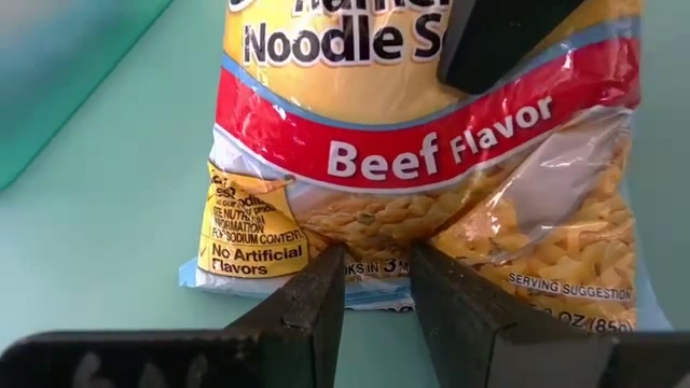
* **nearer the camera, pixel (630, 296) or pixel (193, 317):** pixel (630, 296)
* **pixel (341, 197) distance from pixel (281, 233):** 0.8 inches
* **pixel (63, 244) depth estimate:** 5.5 inches
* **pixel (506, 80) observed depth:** 3.2 inches
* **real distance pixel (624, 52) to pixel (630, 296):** 2.3 inches
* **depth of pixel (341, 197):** 3.6 inches
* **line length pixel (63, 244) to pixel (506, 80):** 6.7 inches
